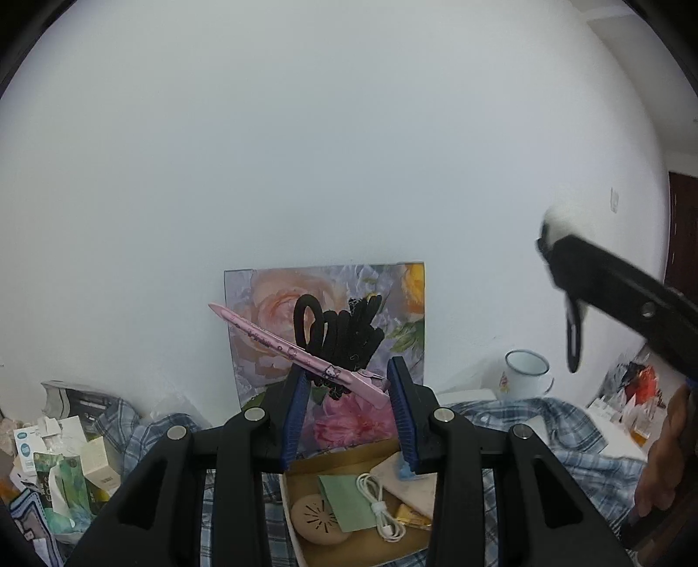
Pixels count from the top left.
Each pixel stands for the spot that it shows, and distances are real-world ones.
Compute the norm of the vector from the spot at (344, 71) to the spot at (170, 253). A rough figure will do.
0.38 m.
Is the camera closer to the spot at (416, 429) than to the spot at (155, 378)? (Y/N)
Y.
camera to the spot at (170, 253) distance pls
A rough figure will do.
0.32 m.
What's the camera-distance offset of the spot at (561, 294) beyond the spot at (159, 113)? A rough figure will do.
0.33 m.
